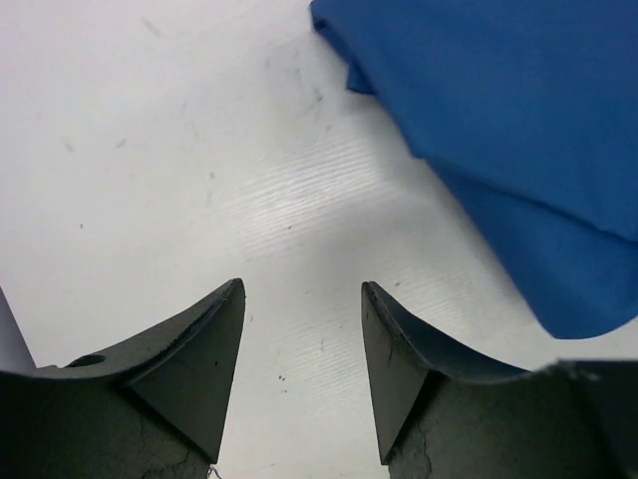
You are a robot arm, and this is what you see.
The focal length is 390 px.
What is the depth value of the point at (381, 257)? Around 285 millimetres.
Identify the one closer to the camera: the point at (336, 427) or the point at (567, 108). The closer one is the point at (567, 108).
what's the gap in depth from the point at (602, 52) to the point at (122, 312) The point at (122, 312) sits 104 millimetres further back.
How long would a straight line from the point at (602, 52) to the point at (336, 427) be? roughly 291 millimetres
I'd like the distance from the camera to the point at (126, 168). Roughly 292 millimetres from the viewpoint.
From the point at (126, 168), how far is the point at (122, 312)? Somewhere around 111 millimetres.
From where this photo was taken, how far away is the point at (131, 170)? Looks like 292 millimetres.
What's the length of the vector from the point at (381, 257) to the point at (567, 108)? Somewhere around 143 millimetres.
